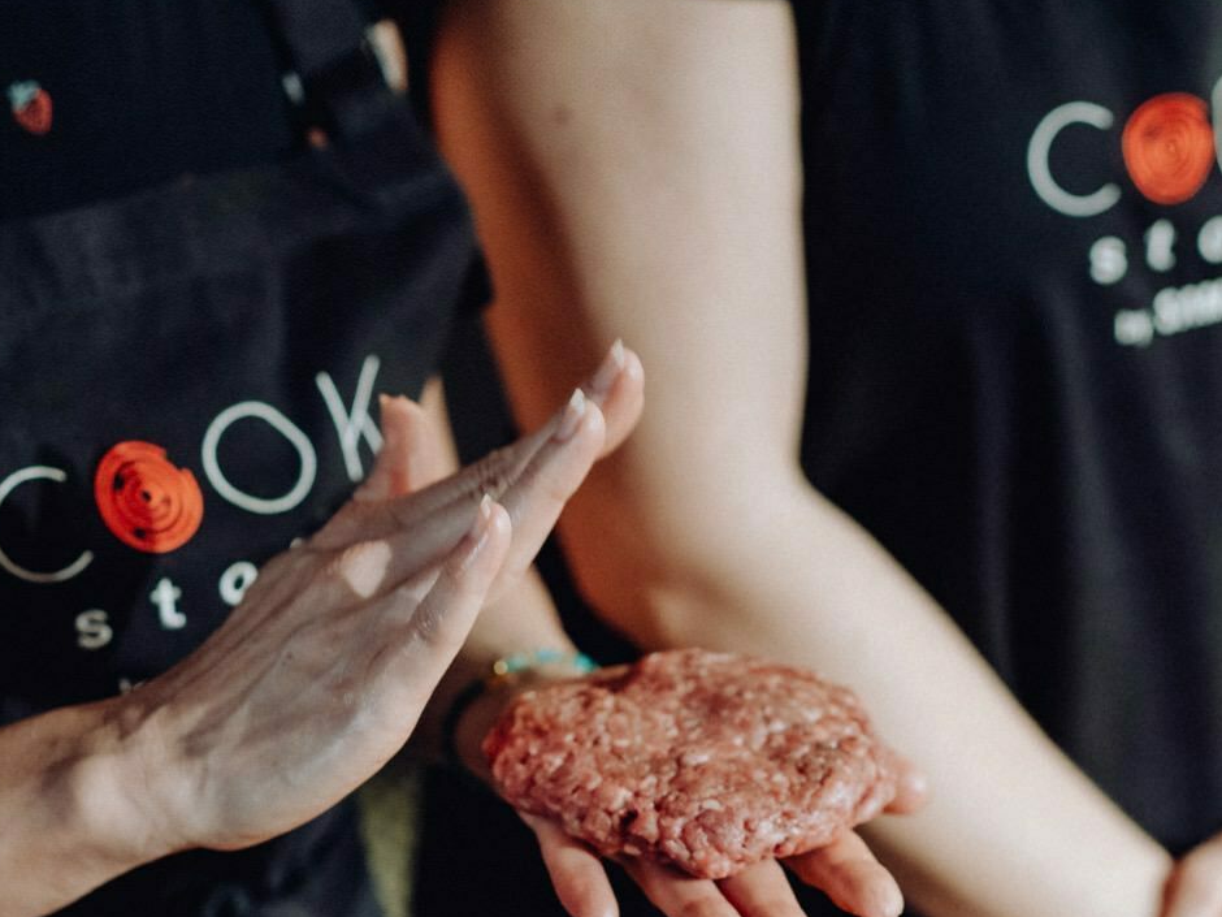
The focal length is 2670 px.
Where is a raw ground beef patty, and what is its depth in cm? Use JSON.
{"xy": [692, 761], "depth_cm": 77.5}
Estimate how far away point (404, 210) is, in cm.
92.1
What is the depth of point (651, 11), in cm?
93.3
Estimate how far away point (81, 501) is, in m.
0.85
